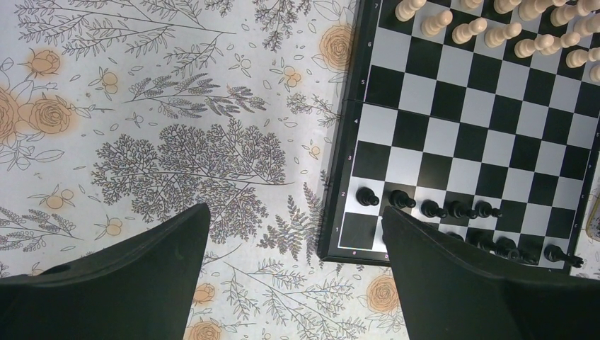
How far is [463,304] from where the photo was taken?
77 mm

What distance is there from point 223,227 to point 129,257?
183 mm

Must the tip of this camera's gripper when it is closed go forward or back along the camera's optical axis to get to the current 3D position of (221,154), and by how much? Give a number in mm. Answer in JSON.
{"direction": "forward", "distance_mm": 107}

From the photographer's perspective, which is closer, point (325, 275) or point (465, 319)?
point (465, 319)

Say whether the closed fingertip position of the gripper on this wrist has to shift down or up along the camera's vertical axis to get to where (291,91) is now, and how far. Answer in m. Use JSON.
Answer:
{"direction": "up", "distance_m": 0.089}

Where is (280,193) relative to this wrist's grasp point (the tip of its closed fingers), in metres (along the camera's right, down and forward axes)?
(-0.016, -0.001, 0.120)

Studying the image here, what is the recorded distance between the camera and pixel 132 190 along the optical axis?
0.246 m

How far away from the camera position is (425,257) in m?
0.100

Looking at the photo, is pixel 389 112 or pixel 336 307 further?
pixel 336 307

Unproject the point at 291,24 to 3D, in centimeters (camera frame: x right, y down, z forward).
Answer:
(-0.9, -12.5, 25.5)

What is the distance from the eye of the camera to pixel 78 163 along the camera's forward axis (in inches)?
9.31

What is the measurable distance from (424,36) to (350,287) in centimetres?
23.9

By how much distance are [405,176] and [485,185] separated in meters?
0.085

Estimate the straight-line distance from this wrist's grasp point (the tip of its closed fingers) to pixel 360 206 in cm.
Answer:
13.1

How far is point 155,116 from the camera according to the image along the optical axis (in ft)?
0.798

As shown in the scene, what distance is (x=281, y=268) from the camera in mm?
278

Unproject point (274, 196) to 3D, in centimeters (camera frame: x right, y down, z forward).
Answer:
(-2.4, 2.0, 26.9)

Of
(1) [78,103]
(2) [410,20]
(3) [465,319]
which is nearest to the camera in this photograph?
(3) [465,319]

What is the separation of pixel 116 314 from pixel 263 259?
0.205 metres

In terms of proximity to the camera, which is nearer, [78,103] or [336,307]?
[78,103]

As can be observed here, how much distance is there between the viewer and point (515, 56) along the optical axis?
0.920 ft

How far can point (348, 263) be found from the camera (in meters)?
0.290

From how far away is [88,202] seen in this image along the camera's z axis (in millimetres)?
241

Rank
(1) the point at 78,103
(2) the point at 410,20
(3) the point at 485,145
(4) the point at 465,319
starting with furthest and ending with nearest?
(3) the point at 485,145 → (2) the point at 410,20 → (1) the point at 78,103 → (4) the point at 465,319

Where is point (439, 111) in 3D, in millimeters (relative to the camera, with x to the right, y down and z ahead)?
(124, -55, 272)

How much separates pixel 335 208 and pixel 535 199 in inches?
8.24

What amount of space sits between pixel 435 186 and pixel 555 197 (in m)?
0.140
